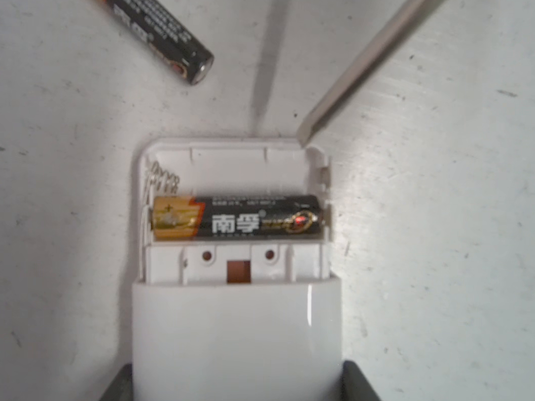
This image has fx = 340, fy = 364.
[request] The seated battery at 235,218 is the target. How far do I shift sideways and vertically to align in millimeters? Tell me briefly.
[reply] Adjust 3 mm right and 43 mm up.
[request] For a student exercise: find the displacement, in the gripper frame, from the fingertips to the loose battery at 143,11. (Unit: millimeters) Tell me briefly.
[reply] Roughly 22 mm left, 86 mm up and 43 mm forward.
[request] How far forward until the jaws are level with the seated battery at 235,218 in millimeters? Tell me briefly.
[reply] Around 12 mm forward.
